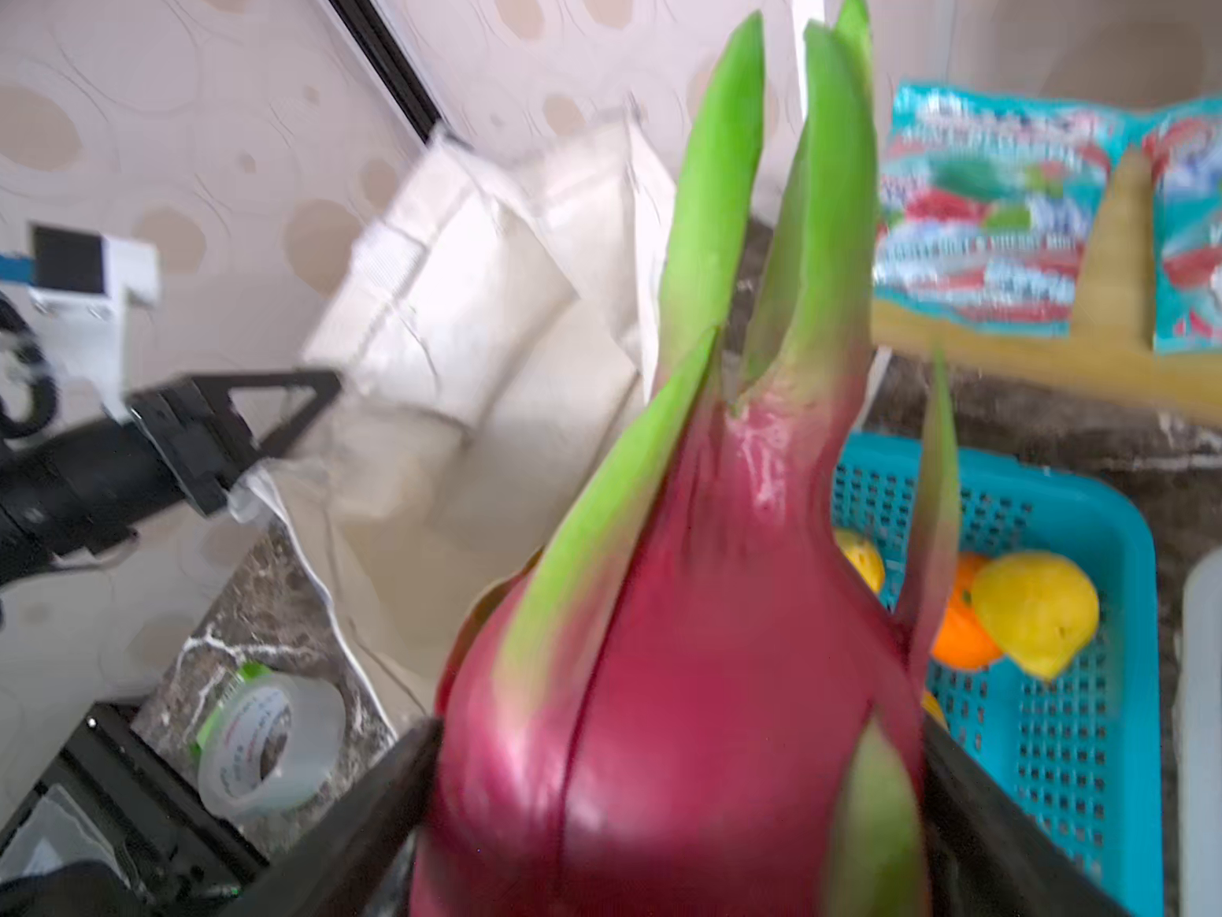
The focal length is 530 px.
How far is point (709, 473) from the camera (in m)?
0.077
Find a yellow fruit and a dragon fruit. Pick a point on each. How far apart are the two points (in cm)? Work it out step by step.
Yellow fruit: at (1031, 590), depth ≈ 27.2 cm
Dragon fruit: at (680, 692), depth ≈ 6.5 cm
Difference in the image plane ≈ 18.9 cm
Depth difference = 27.2 - 6.5 = 20.7 cm
Straight-line distance = √(difference in the image plane² + depth difference²) = √(18.9² + 20.7²) = 28.0 cm
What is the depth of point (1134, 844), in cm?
22.2
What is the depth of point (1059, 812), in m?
0.273
